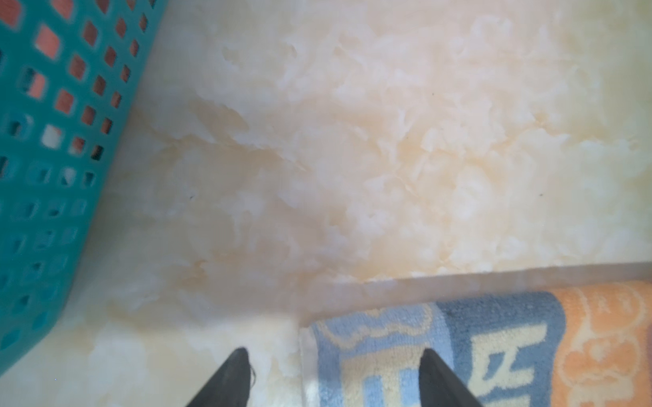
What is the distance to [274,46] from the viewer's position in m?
0.139

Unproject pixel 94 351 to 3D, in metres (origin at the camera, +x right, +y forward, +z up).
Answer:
(-0.105, 0.123, -0.063)

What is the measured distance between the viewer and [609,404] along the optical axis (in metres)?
0.142

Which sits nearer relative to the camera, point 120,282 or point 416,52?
point 120,282

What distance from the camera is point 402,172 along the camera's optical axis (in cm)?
14.2

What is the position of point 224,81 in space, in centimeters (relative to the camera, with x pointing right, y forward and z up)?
(-5.0, 13.5, 5.6)

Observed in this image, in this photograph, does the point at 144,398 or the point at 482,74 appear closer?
the point at 144,398

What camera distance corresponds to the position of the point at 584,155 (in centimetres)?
15.4

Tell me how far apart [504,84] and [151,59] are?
0.610ft

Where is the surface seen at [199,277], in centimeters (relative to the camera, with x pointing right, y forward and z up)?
(-6.0, 12.9, -3.3)

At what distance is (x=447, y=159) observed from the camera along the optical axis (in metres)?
0.145

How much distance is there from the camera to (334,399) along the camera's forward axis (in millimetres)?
112

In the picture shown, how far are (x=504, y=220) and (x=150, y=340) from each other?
0.622ft

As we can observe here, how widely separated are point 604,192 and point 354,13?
0.174m

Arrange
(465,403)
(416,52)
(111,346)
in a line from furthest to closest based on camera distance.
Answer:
(416,52) → (111,346) → (465,403)

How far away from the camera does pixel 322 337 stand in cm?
11.9

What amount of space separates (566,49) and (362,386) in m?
0.207

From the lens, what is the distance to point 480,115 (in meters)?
0.148

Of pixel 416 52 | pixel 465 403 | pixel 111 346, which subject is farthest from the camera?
pixel 416 52

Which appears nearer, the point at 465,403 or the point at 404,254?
the point at 465,403

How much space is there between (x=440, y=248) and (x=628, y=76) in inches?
6.11

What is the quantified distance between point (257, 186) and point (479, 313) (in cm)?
12.3

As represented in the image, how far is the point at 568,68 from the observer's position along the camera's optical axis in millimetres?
155
